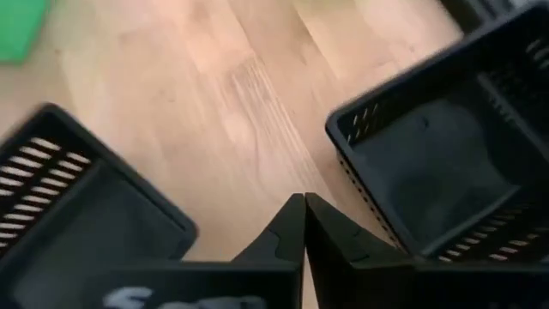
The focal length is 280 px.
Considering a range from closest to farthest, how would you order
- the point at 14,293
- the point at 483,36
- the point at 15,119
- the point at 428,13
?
the point at 483,36, the point at 14,293, the point at 15,119, the point at 428,13

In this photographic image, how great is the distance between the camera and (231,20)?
219 mm

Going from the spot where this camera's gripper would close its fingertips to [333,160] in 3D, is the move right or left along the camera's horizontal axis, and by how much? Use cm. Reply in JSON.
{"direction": "right", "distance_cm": 2.9}

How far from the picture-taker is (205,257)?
0.576 feet

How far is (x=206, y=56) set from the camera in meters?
0.21

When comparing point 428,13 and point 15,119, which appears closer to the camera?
point 15,119

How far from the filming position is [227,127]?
19.7 cm

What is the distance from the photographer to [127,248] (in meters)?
0.18

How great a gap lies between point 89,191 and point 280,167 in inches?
5.07

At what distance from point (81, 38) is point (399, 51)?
0.25 m

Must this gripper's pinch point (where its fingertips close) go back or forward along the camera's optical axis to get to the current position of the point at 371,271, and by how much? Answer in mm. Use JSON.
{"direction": "back", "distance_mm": 61}

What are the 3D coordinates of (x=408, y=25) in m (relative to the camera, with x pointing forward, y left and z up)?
(0.218, -0.105, 0.103)

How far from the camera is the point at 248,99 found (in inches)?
7.97

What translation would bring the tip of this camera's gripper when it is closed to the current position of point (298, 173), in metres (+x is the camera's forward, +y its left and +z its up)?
(0.080, -0.005, 0.006)

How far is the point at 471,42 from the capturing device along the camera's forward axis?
148mm

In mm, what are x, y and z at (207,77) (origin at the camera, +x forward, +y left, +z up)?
(207, 51, 58)

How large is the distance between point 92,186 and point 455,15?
29.8 centimetres

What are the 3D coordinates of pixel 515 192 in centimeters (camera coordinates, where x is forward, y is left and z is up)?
(18.2, -15.9, -2.4)

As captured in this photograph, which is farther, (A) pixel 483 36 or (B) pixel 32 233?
(B) pixel 32 233

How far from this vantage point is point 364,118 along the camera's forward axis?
6.22 inches

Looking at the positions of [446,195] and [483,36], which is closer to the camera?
[483,36]

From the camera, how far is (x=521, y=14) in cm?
14.9

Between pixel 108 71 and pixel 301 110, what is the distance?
14.8cm

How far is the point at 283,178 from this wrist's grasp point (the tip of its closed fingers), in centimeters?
7.9

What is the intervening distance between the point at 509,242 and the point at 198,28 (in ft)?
0.82

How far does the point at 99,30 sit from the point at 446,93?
0.27 meters

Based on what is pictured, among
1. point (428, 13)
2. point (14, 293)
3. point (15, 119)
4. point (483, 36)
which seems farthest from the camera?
point (428, 13)
